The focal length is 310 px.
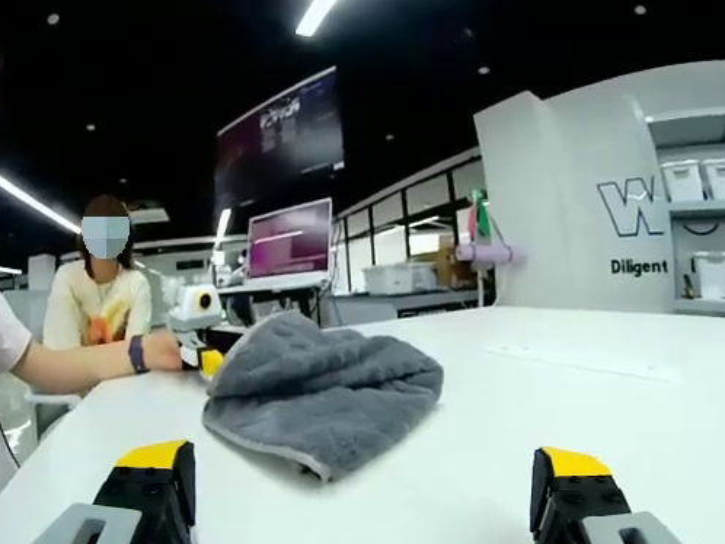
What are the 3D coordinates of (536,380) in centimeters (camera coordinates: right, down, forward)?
(19.4, 11.4, 28.7)

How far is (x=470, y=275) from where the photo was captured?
2898 millimetres

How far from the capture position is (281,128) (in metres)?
0.895

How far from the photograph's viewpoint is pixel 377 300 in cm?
251.5

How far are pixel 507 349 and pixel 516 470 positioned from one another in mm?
331

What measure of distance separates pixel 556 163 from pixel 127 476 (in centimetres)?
302.6

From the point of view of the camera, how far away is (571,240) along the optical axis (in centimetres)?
219.5

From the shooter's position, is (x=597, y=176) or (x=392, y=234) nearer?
(x=597, y=176)

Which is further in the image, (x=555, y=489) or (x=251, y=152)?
(x=251, y=152)

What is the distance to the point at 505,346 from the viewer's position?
0.455 meters

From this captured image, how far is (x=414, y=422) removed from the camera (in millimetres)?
216

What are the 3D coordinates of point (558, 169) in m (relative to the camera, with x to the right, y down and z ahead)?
(1.724, -0.970, 2.238)

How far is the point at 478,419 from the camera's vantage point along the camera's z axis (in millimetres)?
215

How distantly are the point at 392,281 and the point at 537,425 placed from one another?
2.363 metres

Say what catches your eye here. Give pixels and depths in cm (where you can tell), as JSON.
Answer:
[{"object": "towel", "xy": [318, 390]}, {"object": "laptop", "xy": [288, 245], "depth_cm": 97.1}, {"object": "table", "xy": [572, 383], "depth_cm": 25.7}]

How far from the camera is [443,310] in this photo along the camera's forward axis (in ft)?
8.699

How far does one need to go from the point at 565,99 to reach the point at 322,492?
324.8 cm

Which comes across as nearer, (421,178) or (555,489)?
(555,489)
